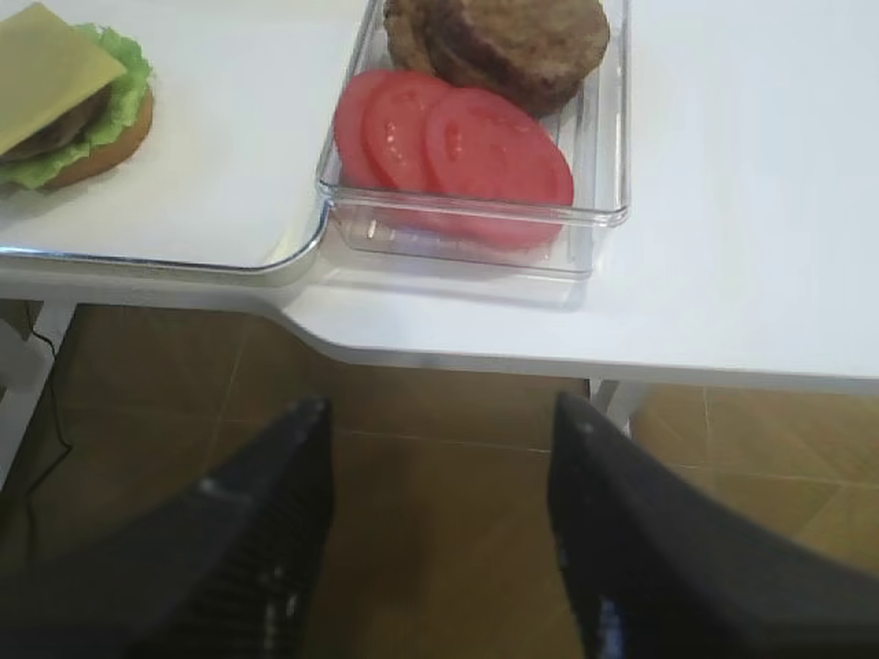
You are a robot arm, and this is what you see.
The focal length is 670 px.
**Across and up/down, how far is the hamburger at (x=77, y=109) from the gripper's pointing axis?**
left by 173 millimetres and up by 44 millimetres

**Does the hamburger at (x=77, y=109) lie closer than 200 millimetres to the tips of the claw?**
no

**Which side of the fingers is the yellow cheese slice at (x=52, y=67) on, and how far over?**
left by 191 millimetres

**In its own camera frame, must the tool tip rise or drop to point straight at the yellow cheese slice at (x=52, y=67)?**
up

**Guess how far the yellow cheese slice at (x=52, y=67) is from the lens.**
334 millimetres

